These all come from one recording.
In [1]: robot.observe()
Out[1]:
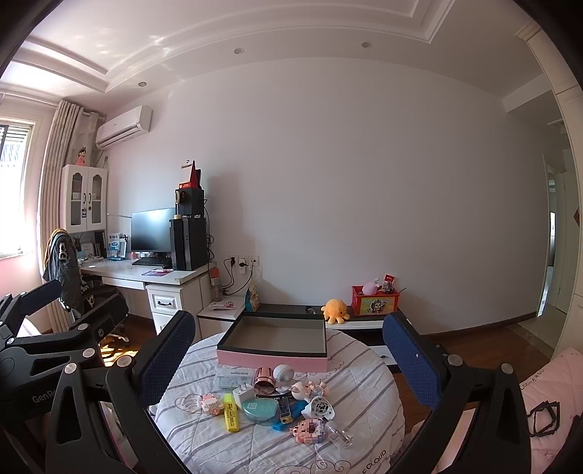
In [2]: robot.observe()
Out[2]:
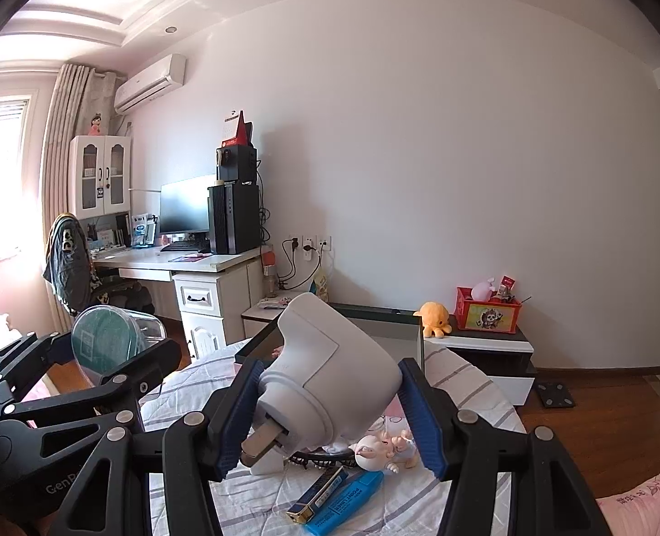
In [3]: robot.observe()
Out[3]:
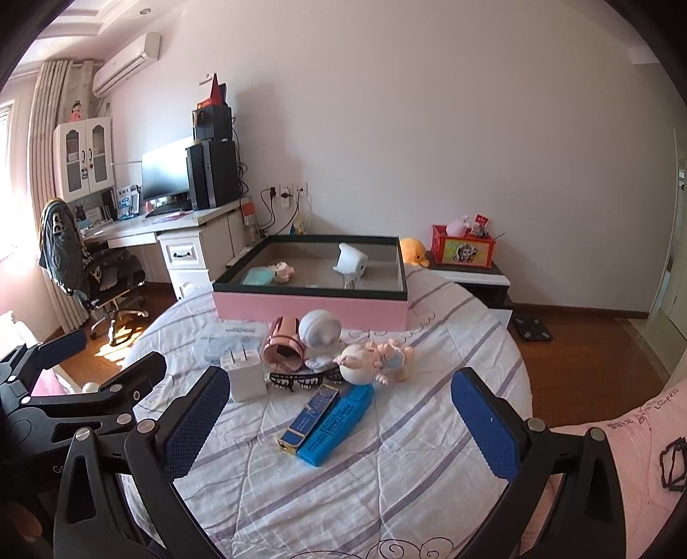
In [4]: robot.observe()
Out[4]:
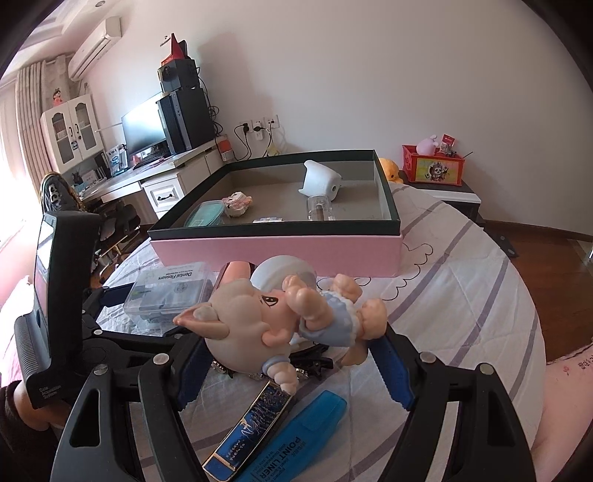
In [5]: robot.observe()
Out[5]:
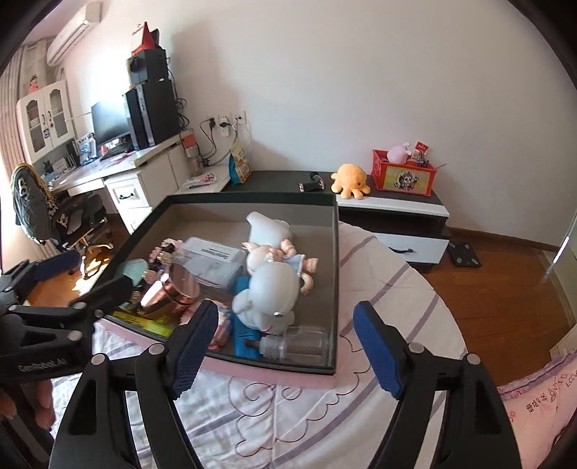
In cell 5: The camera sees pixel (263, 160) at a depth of 129 cm.
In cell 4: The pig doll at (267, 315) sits 8 cm from the camera.
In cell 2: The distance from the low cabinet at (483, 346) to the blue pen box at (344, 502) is 116 cm.
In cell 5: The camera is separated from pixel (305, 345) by 18 cm.
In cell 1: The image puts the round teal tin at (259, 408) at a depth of 35 cm.
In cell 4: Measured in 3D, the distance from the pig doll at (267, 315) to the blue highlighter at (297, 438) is 8 cm.
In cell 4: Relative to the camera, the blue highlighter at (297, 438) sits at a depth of 10 cm.
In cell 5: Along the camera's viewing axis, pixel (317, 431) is 13 cm out.
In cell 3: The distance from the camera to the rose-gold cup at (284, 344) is 28 cm.
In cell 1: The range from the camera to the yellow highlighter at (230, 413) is 34 cm.
